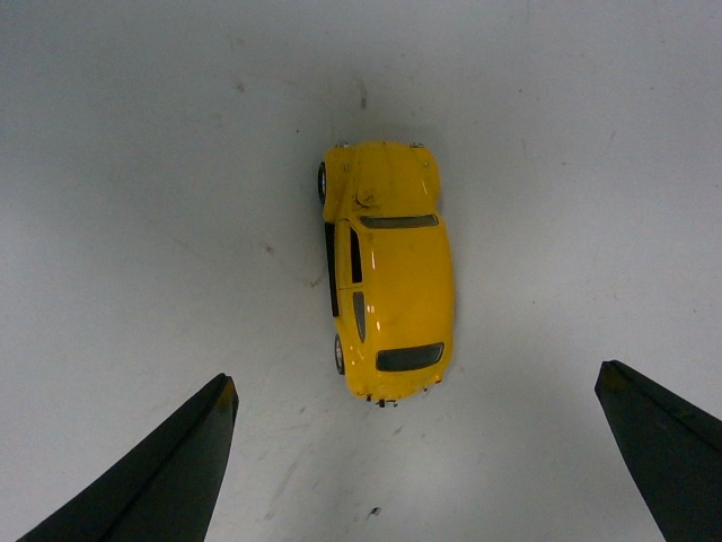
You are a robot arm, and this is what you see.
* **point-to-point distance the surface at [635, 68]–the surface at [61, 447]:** 0.318 meters
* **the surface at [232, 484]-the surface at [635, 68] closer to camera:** the surface at [232, 484]
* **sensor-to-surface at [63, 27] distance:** 0.159 meters
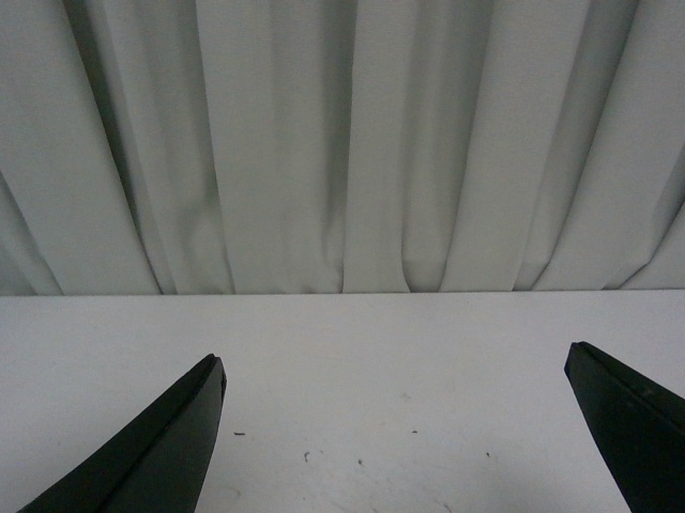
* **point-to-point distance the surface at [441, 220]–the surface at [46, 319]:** 0.499 meters
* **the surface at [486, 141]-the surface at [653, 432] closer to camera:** the surface at [653, 432]
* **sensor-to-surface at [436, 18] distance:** 0.372 meters
